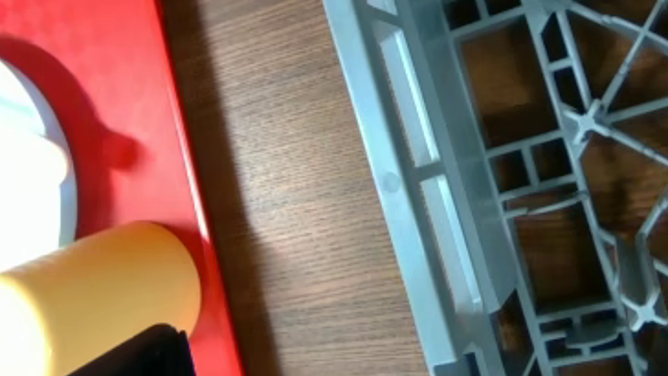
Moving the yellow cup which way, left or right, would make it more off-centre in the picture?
left
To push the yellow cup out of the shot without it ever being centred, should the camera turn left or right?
right
